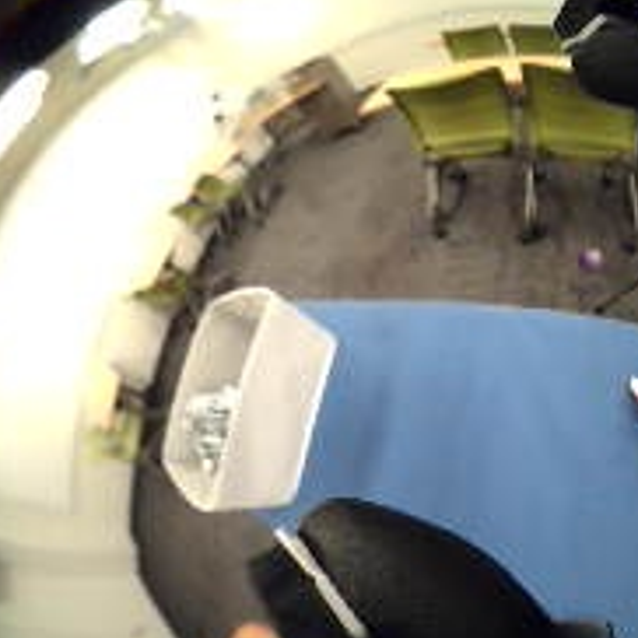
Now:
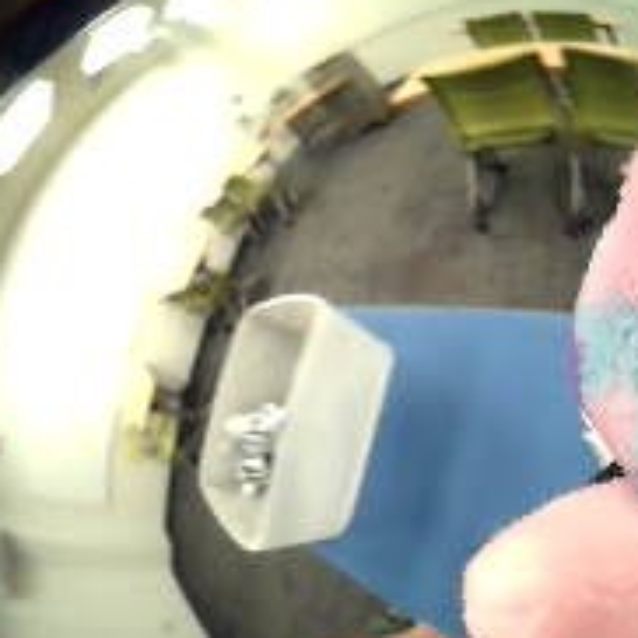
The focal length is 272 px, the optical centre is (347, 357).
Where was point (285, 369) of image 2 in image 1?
[240, 355]
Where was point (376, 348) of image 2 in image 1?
[321, 334]
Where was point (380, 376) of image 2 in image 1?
[324, 360]
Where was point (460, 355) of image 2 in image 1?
[394, 341]
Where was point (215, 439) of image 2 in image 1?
[178, 418]
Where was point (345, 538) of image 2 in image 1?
[292, 506]
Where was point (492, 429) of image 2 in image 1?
[419, 403]
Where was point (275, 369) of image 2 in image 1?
[231, 355]
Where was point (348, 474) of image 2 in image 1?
[296, 447]
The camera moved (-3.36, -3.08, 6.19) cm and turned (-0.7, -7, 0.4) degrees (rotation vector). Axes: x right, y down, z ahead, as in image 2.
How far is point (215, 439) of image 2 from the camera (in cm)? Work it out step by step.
Match in image 1: (178, 418)
Lens distortion: too large to triangulate
Depth by eye ≈ 44.9 cm
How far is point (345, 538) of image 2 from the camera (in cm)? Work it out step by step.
Match in image 1: (292, 506)
Lens distortion: too large to triangulate
Depth by eye ≈ 39.2 cm
